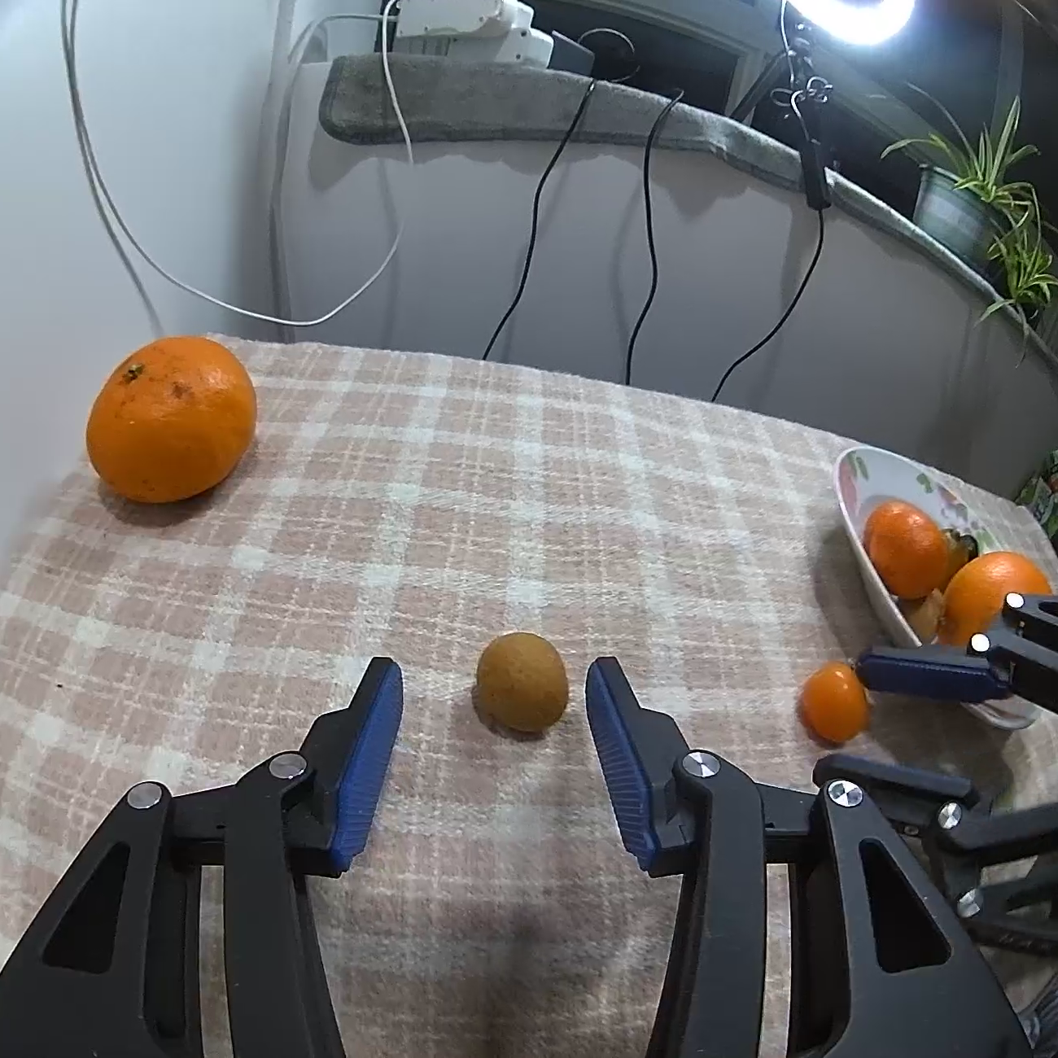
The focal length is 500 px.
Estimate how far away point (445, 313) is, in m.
0.417
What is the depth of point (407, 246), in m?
0.368
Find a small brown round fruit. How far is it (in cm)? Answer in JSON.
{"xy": [520, 670], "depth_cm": 12.5}
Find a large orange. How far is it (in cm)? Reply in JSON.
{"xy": [172, 420], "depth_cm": 14.0}
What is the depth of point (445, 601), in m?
0.158
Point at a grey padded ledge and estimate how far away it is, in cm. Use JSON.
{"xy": [479, 111], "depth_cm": 27.6}
